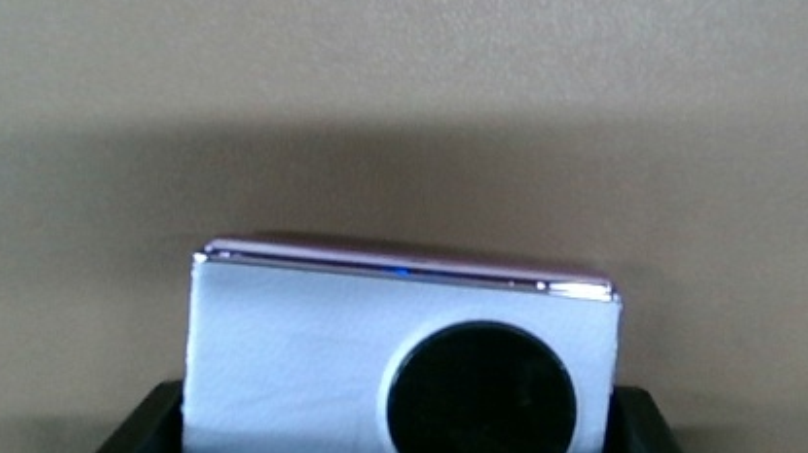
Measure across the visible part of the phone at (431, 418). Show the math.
True size ≈ 7.2 cm
Opposite edges: (183, 401), (605, 430)
Apparent size = √((605 − 183)² + (430 − 401)²) = 423 px
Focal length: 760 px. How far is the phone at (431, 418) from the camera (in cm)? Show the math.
Depth = focal length × true size ÷ apparent size = 760 × 7.2 ÷ 423 = 12.9 cm
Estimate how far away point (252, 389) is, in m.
0.13
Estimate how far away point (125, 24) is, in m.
0.14
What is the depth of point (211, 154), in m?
0.14
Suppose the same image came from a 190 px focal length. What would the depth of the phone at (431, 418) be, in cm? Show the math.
Depth = focal length × true size ÷ apparent size = 190 × 7.2 ÷ 423 = 3.2 cm
